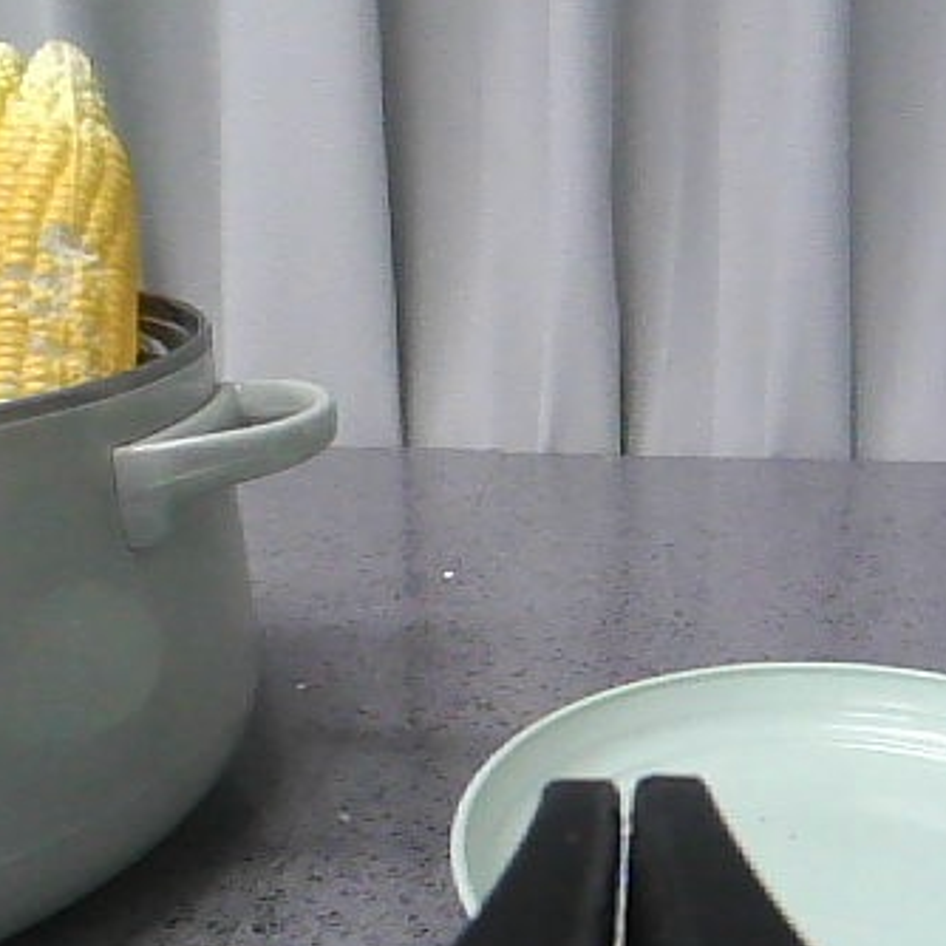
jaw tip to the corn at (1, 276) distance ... 0.322 m
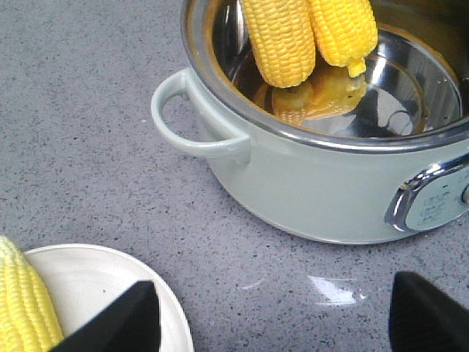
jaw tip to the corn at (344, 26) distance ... 0.270 m
